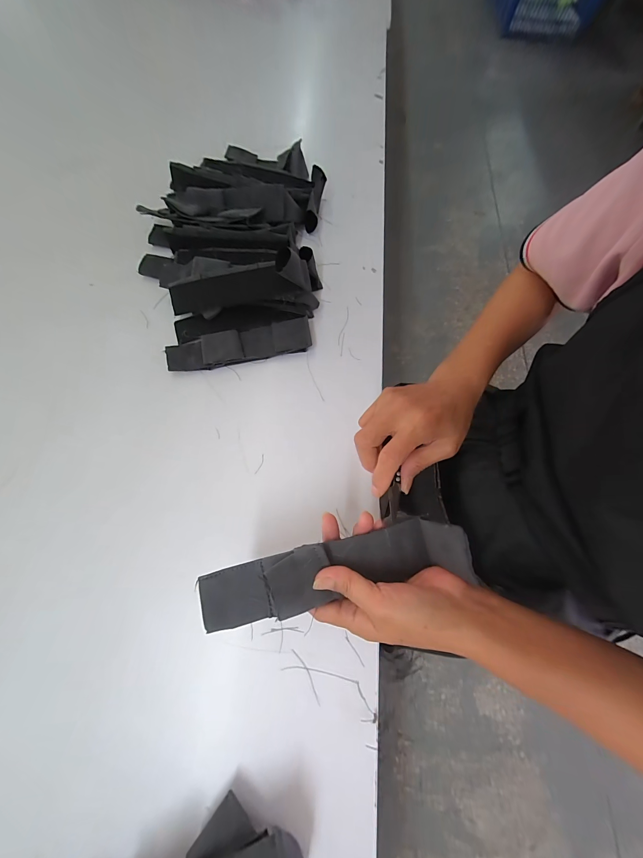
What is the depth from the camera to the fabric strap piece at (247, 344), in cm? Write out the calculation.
Edges: (166, 359), (311, 332)
True size across the line of sight ≈ 20.6 cm
Size in the image = sqrt((311 - 166)^2 + (359 - 332)^2) = 147 px
Focal length ≈ 290 px
Distance from the camera = focal length * true size / size in the image = 290 * 20.6 / 147 = 40.6 cm
